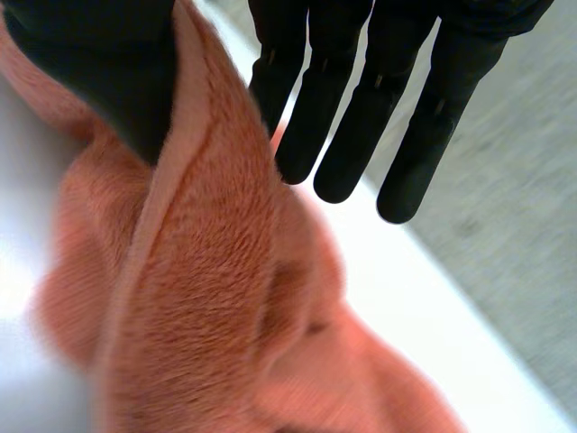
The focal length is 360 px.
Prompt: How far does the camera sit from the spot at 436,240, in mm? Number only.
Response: 557

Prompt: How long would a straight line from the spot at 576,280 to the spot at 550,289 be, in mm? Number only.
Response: 31

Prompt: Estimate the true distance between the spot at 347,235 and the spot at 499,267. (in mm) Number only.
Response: 245

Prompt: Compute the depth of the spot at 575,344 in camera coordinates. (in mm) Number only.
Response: 457

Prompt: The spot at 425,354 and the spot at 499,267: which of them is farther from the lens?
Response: spot at 499,267

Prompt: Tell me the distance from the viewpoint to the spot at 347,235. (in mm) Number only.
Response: 441

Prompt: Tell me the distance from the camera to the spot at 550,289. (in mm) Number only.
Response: 472

